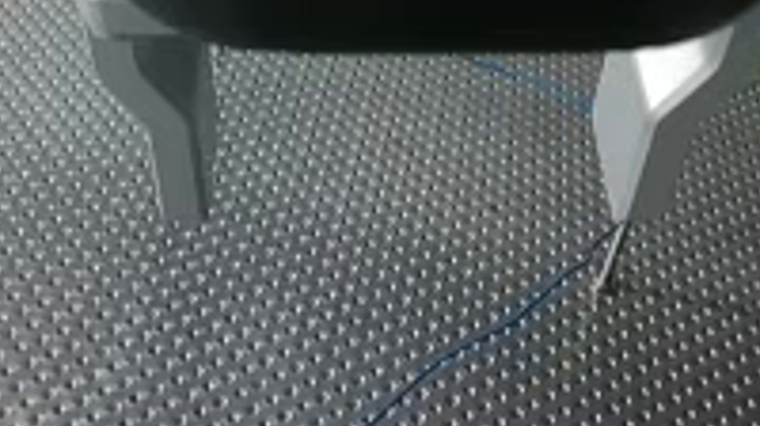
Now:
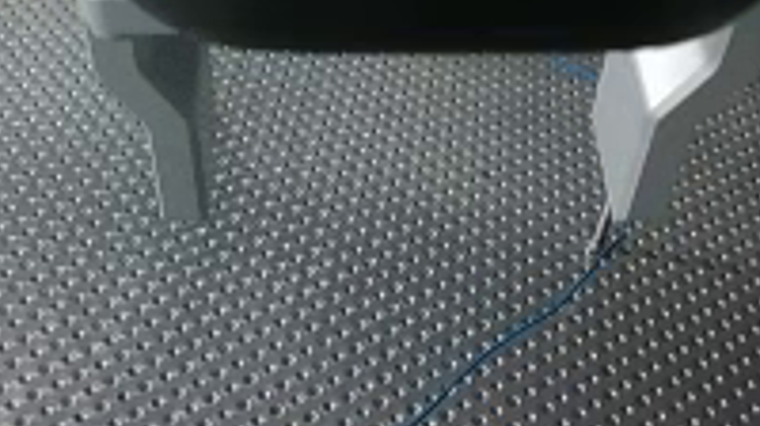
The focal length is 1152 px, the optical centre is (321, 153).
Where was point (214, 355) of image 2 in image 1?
[217, 384]
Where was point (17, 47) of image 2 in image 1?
[31, 71]
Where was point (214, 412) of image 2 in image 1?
out of view
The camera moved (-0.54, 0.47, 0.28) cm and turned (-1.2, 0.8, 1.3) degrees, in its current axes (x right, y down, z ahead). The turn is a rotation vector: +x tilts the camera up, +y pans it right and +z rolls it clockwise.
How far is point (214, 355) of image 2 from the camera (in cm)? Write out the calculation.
Match in image 1: (217, 384)
Lens distortion: small
Without the rotation = (217, 384) rotated by (1.2, -0.8, -1.3) degrees = (206, 362)
Disparity in x = 206 - 214 = -8 px, too small to triangulate
Depth ≈ 70.8 cm
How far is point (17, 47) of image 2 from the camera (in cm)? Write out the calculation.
Match in image 1: (31, 71)
Lens distortion: small
Without the rotation = (31, 71) rotated by (1.2, -0.8, -1.3) degrees = (11, 53)
Disparity in x = 11 - 17 = -6 px, too small to triangulate
Depth ≈ 94.2 cm
